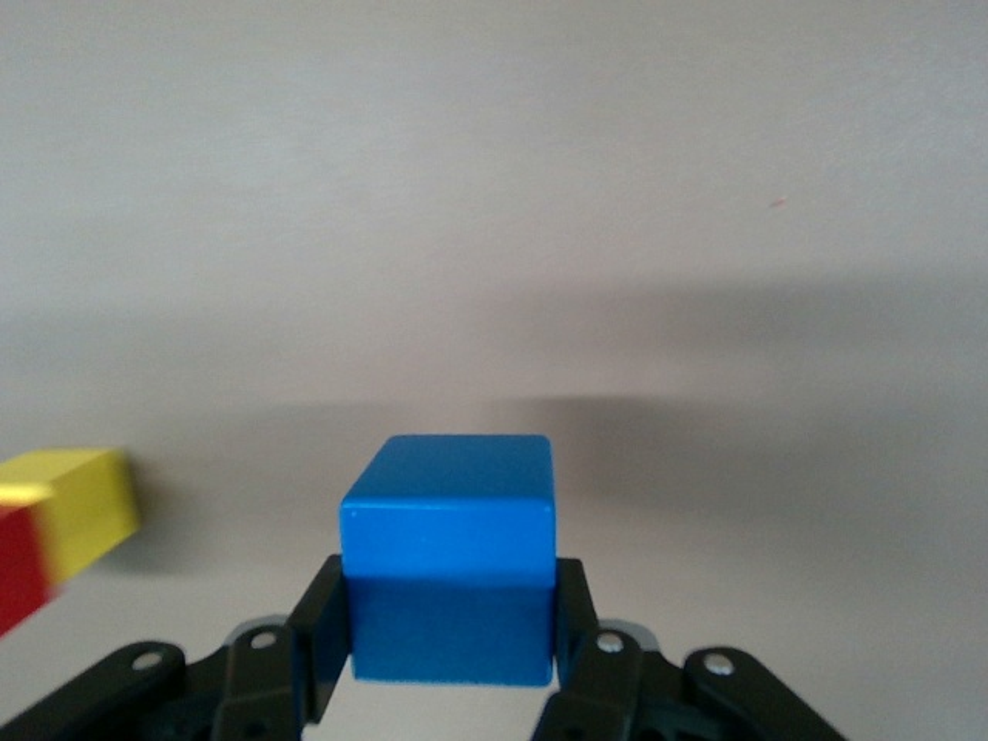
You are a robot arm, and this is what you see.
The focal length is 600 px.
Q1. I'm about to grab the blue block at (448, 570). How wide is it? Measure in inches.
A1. Around 2.0 in, I'd say.

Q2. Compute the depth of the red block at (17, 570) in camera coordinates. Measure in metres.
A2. It's 0.254 m away.

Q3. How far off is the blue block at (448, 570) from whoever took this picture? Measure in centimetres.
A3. 13.8 cm.

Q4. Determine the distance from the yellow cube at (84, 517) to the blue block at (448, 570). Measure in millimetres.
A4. Just about 243 mm.

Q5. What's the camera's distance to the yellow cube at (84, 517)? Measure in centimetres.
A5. Depth: 28.8 cm.

